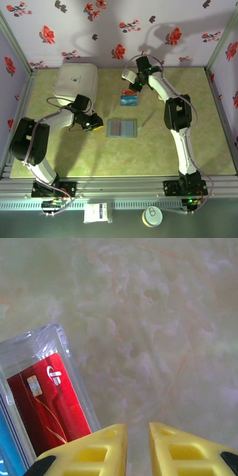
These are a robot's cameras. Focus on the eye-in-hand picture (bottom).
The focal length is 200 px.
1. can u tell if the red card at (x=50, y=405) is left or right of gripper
Left.
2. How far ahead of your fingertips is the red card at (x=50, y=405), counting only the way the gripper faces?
Roughly 1.9 centimetres.
